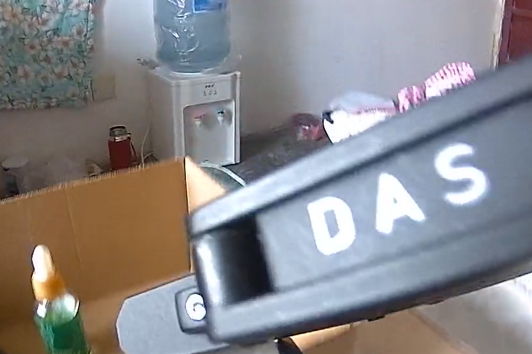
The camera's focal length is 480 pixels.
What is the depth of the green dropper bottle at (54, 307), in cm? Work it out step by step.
Physical size ≈ 3.3 cm
Edges: (34, 312), (79, 301)
Size in the image = √((79 − 34)² + (312 − 301)²) = 46 px
Depth = focal length × physical size ÷ size in the image = 480 × 3.3 ÷ 46 = 34.4 cm
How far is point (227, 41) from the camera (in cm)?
160.6
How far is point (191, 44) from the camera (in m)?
1.552
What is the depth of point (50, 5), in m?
1.469
